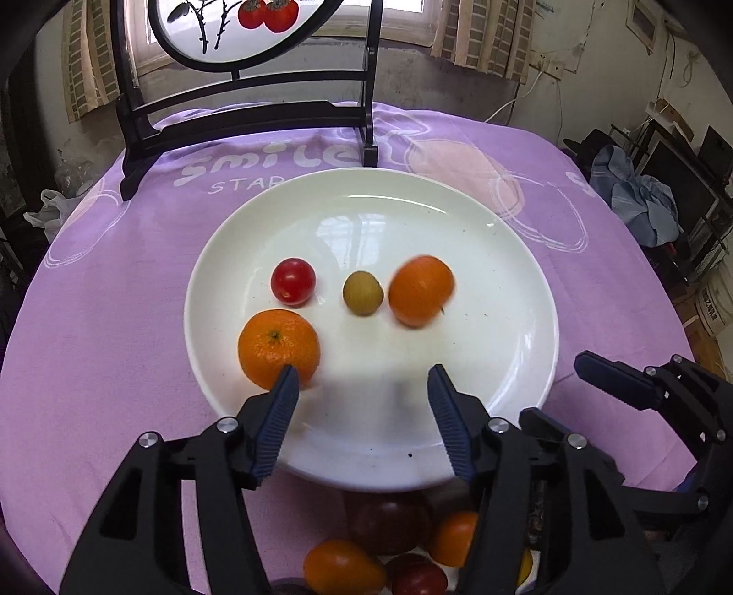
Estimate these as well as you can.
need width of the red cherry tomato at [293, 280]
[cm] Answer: Around 3.0 centimeters
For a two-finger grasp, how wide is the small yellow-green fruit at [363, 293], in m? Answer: Around 0.028 meters
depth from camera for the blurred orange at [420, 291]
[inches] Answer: Around 6.4 inches
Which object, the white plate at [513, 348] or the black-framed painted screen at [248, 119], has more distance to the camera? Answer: The black-framed painted screen
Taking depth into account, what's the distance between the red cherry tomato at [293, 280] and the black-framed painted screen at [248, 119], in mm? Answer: Around 285 millimeters
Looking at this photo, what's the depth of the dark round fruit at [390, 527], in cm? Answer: Around 9.5 centimeters
